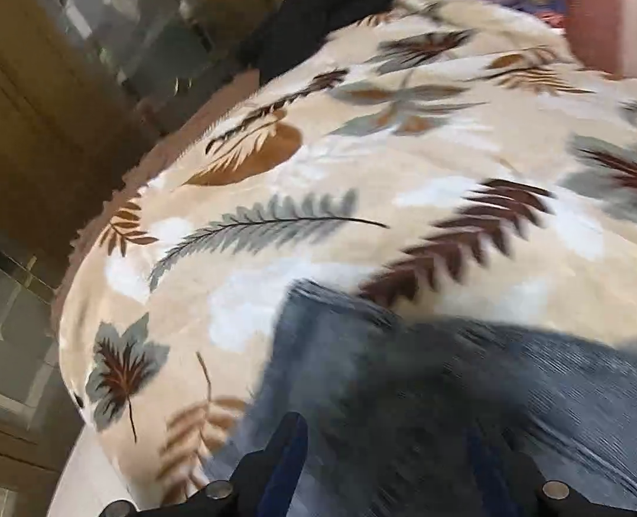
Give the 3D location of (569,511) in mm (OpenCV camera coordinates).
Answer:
(51, 52, 48)

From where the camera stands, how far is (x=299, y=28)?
21.51 inches

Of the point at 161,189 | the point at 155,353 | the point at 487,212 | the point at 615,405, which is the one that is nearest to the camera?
the point at 615,405

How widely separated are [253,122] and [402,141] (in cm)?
18.5

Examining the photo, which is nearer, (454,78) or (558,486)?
(558,486)

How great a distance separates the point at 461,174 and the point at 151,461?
1.123ft

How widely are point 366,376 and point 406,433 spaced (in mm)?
38

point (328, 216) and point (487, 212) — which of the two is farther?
point (328, 216)

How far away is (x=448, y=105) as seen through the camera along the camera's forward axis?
1.139 feet

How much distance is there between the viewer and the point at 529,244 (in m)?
0.222

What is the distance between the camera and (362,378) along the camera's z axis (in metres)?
0.181

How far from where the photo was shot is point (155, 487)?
221 millimetres

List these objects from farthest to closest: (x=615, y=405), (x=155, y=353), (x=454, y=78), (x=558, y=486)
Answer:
(x=454, y=78)
(x=155, y=353)
(x=615, y=405)
(x=558, y=486)

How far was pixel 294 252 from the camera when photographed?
0.292 m

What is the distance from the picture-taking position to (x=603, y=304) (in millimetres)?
179

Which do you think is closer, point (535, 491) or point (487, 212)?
point (535, 491)

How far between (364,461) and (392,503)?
0.026 m

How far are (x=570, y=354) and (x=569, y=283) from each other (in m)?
0.068

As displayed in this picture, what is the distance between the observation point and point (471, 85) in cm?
36.4

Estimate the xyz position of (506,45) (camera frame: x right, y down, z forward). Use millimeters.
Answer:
(229, -304, 383)

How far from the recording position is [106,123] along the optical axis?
32.60 inches

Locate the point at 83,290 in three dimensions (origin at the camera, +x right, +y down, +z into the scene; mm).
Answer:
(-302, 24, 390)

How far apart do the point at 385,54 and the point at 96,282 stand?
0.486m
